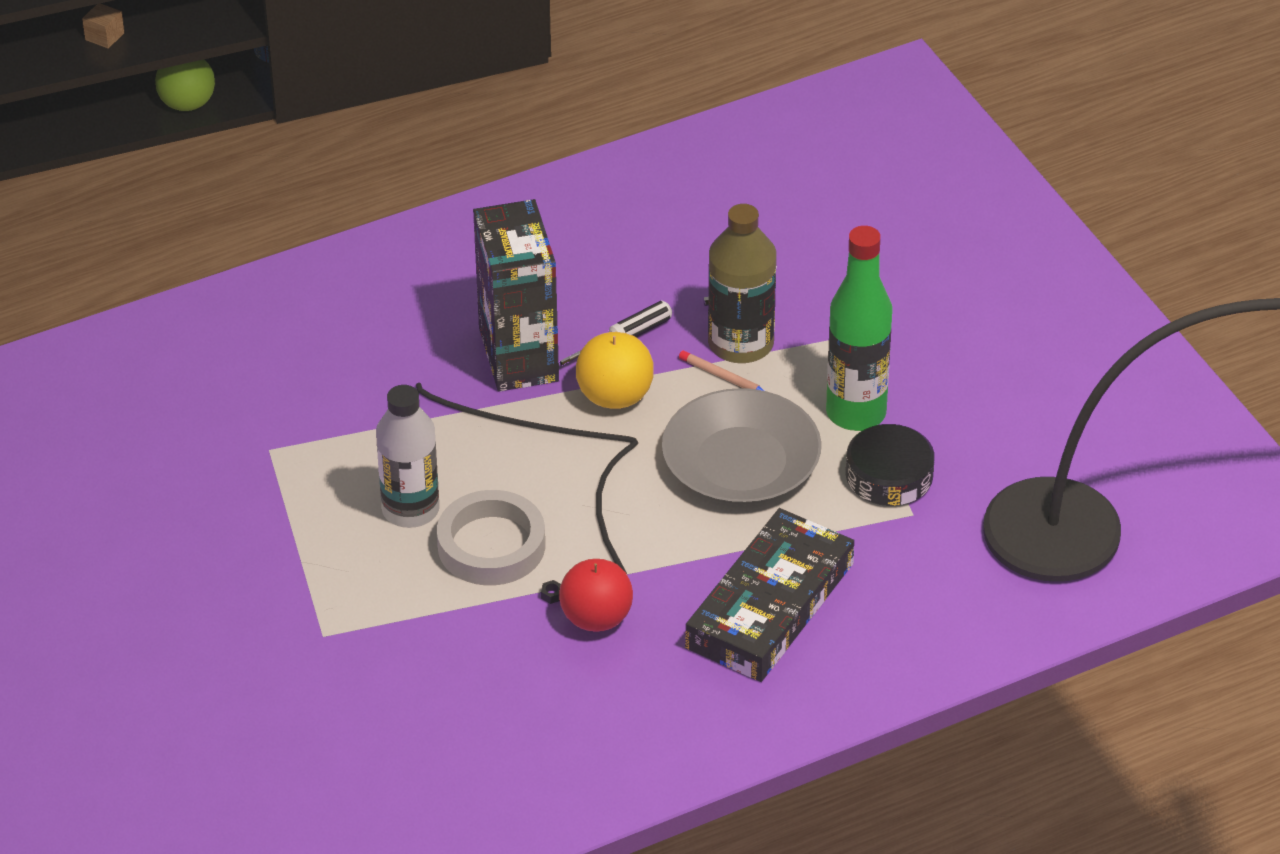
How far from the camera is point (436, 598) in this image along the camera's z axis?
3.60 metres

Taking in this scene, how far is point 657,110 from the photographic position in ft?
17.93

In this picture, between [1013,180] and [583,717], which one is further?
[1013,180]

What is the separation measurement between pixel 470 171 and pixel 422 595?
6.070 feet

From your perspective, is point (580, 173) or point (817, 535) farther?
point (580, 173)

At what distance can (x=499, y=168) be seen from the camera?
5380 millimetres

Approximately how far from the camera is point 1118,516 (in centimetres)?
364.9

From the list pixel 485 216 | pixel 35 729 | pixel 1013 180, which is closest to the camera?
pixel 35 729

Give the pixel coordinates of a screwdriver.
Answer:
(637,323)

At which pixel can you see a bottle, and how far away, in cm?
(407, 460), 359.7 cm

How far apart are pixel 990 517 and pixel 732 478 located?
254 millimetres

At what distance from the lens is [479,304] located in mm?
3820

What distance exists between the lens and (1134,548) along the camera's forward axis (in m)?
3.64

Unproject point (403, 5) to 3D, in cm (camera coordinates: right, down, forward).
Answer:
(-33.3, -59.3, 537.5)

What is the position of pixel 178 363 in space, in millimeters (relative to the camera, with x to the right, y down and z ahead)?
(-462, -64, 3824)

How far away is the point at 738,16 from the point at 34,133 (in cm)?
104.1

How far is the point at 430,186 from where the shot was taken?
535.3cm

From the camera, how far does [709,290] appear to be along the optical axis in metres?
3.78

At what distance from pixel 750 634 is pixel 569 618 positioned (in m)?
0.17
